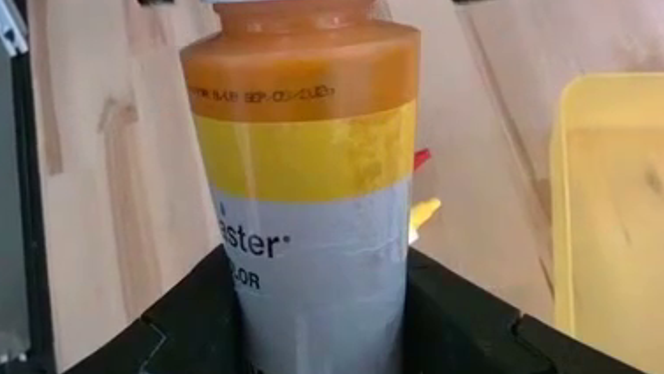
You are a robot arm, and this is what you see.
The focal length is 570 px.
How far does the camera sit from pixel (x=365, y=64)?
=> 6.8 centimetres.
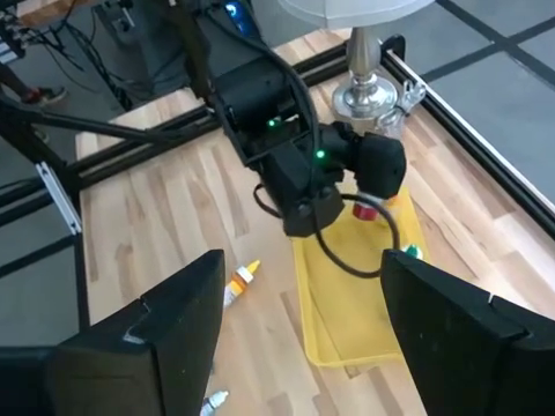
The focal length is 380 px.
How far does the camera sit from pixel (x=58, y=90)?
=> 233.2 centimetres.
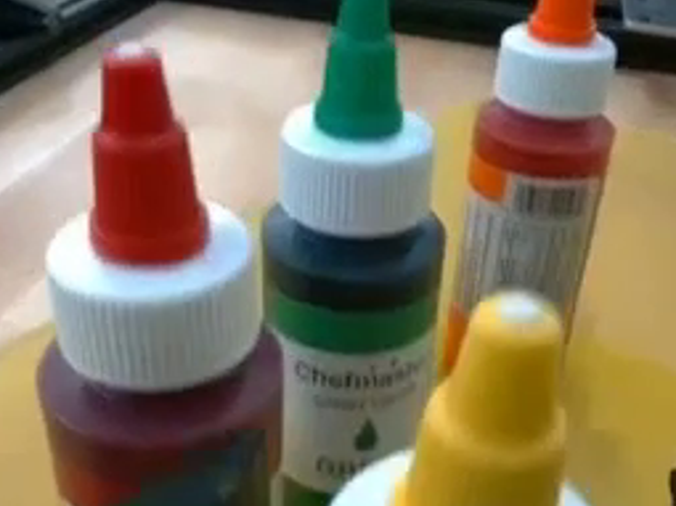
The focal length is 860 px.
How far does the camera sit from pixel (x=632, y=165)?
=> 23.8 centimetres.
